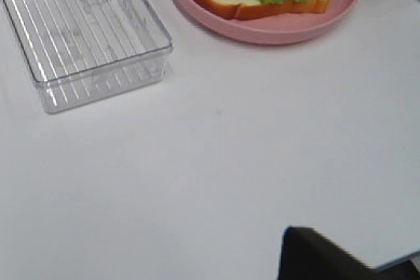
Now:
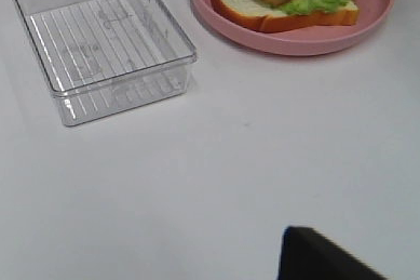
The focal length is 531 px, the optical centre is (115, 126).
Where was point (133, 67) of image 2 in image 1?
[112, 55]
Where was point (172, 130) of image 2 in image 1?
[149, 117]
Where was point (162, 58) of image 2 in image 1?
[141, 47]
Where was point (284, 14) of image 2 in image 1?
[257, 2]
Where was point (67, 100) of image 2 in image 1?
[49, 89]
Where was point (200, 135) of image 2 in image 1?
[175, 122]
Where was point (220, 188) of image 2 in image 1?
[193, 174]
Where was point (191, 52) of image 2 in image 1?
[168, 42]
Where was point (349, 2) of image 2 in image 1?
out of view
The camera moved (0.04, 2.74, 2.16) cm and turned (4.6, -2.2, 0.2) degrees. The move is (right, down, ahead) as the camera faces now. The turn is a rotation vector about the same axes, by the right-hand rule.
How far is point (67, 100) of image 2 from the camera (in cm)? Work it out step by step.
Same point in image 1: (49, 89)
Lens distortion: small
With the camera's turn undone = (49, 89) rotated by (-4.6, 2.2, -0.2) degrees = (70, 132)
Shift in y = 132 - 100 = 32 px
Pixels from centre = 132 - 126 = 6 px
Depth = (focal length · move down - pixels from centre · move ahead) / shift = (531 · 2.74 - 6 · 2.16) / 32 = (1454.94 - 12.96) / 32 = 1441.98 / 32 = 45.1 cm
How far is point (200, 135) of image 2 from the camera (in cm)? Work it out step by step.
Same point in image 1: (175, 122)
Lens distortion: small
With the camera's turn undone = (175, 122) rotated by (-4.6, 2.2, -0.2) degrees = (196, 165)
Shift in y = 165 - 135 = 30 px
Pixels from centre = 165 - 126 = 39 px
Depth = (focal length · move down - pixels from centre · move ahead) / shift = (531 · 2.74 - 39 · 2.16) / 30 = (1454.94 - 84.24) / 30 = 1370.7 / 30 = 45.7 cm
